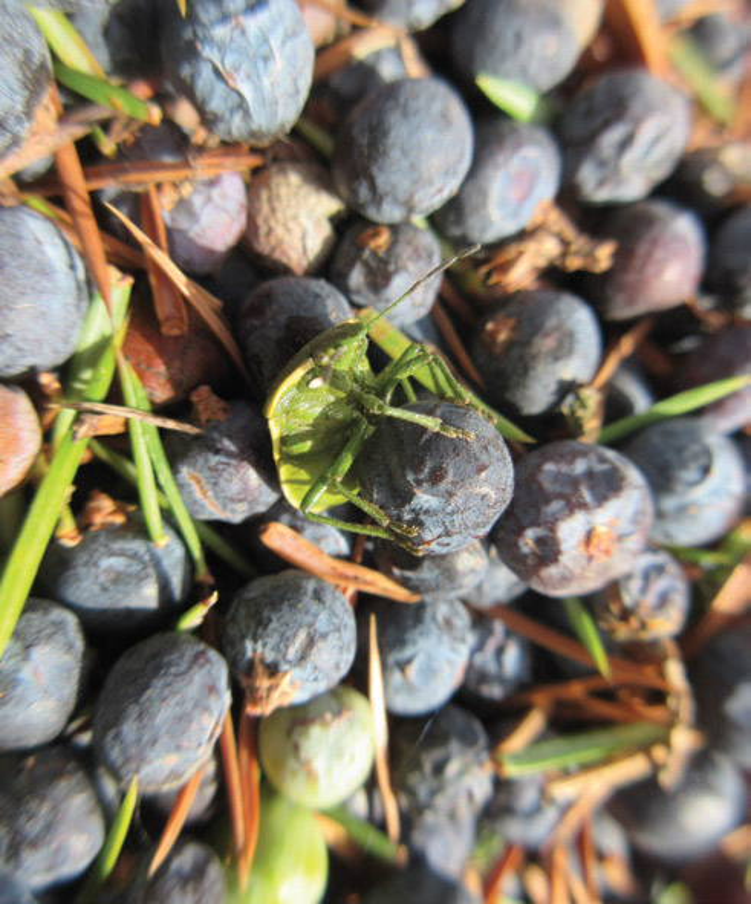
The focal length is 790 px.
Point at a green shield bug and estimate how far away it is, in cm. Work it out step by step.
Position in the image: (346, 415)
Opposite edges: (300, 510), (474, 247)
Apparent span = sqrt((474 - 300)^2 + (510 - 247)^2) = 315 px
Actual span ≈ 1.6 cm
Depth = focal length * actual span / apparent span = 790 * 1.6 / 315 = 4.0 cm
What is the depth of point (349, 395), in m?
0.041
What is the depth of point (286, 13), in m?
0.039
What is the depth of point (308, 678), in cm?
4.1
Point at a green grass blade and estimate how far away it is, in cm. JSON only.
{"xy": [141, 458], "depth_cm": 4.0}
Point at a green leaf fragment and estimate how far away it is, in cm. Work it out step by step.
Position in the image: (581, 748)
Opposite edges: (502, 765), (669, 728)
Apparent span = sqrt((669 - 502)^2 + (765 - 728)^2) = 171 px
Actual span ≈ 1.1 cm
Depth = focal length * actual span / apparent span = 790 * 1.1 / 171 = 5.1 cm
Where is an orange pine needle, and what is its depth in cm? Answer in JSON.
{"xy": [176, 820], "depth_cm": 4.1}
